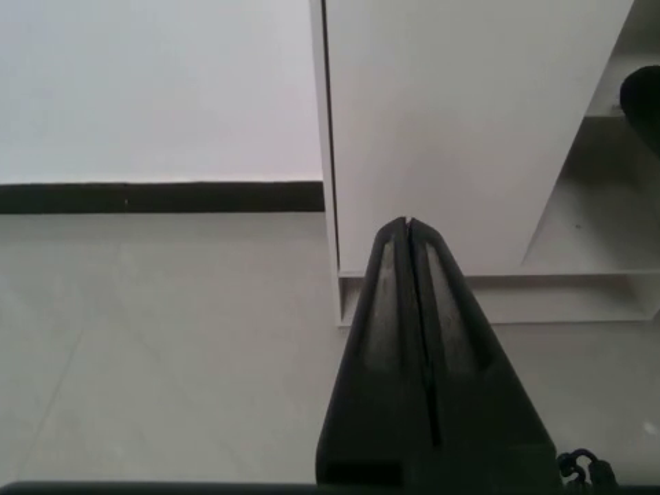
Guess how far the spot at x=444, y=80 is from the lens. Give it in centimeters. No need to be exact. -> Roughly 32 centimeters
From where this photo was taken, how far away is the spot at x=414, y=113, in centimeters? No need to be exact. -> Roughly 34 centimeters
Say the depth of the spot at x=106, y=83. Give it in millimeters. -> Roughly 574 millimeters
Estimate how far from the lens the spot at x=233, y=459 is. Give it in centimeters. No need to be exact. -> Roughly 50 centimeters
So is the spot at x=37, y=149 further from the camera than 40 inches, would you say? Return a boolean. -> False
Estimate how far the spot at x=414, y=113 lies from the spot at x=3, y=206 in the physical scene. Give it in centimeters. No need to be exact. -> Roughly 66 centimeters
